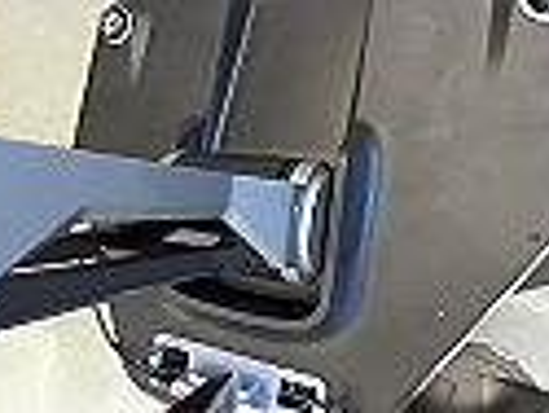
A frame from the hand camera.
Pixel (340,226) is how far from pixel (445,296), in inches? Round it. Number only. 5
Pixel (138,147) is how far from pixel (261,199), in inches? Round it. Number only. 12
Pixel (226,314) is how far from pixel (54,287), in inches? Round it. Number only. 10
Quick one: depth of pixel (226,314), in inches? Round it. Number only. 17
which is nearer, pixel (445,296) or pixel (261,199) pixel (261,199)
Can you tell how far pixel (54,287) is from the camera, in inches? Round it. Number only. 7
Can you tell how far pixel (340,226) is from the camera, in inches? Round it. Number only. 15
